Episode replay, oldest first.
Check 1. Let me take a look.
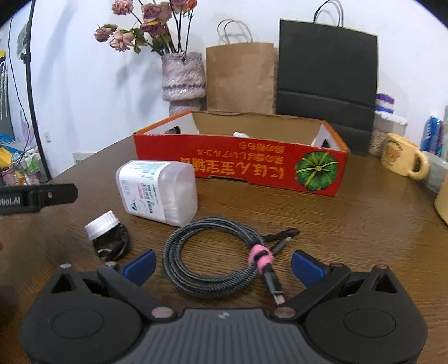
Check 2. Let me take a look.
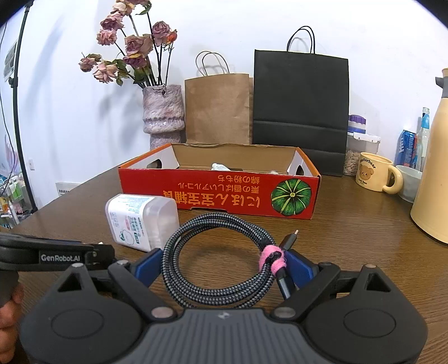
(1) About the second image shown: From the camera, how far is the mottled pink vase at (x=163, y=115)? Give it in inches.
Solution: The depth is 22.0 inches.
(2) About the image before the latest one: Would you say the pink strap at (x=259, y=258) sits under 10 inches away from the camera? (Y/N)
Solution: Y
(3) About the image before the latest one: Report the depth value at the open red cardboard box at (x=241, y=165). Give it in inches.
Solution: Somewhere near 11.5 inches.
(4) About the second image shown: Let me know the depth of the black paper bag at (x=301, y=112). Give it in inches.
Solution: 18.7 inches from the camera.
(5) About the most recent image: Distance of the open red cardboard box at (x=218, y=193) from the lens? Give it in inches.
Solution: 12.4 inches from the camera.
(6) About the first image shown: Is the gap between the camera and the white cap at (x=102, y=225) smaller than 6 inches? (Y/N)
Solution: N
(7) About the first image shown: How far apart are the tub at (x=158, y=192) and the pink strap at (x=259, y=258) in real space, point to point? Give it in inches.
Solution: roughly 4.5 inches
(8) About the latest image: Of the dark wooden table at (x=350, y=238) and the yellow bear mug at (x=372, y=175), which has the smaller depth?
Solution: The dark wooden table is closest.
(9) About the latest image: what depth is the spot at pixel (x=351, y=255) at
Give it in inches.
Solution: It's 8.9 inches away.
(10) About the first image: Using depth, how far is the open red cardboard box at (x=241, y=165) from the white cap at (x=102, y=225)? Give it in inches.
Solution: Roughly 7.8 inches.
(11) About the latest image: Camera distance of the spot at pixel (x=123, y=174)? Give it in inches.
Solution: It's about 13.1 inches away.
